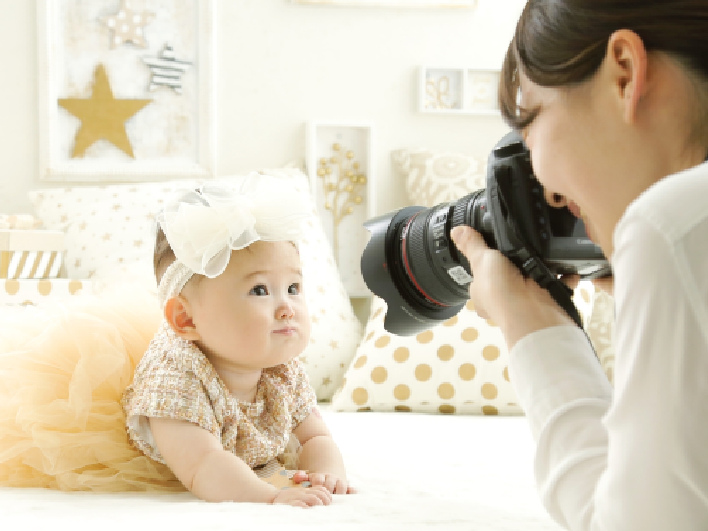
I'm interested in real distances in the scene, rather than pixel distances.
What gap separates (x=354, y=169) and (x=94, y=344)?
1.28 m

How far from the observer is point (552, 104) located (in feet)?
1.92

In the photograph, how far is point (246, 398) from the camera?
3.57 feet

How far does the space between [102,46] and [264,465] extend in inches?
60.3

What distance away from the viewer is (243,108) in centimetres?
220

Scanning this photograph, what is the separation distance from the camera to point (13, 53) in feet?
6.92

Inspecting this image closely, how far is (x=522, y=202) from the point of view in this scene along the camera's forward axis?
0.67 meters

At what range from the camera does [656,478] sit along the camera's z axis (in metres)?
0.43

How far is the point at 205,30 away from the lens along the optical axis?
2153mm

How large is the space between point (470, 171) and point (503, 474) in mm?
1141

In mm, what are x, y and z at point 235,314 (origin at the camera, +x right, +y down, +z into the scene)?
(-167, 69, 1009)

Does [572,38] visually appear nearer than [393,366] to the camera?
Yes

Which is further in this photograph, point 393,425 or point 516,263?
point 393,425

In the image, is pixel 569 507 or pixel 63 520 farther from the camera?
pixel 63 520

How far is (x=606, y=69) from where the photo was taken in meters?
0.54

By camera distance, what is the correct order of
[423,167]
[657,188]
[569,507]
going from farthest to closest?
[423,167] → [569,507] → [657,188]

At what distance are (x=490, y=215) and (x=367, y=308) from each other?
1565 millimetres

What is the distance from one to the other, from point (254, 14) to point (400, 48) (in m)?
0.46

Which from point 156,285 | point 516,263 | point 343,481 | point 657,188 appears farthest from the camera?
point 156,285

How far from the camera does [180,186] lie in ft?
6.47

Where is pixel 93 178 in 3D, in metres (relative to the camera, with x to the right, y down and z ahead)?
(-0.77, -0.26, 2.14)

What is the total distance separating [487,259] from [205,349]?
514 mm

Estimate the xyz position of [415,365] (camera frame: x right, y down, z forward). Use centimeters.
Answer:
(14, 23, 166)
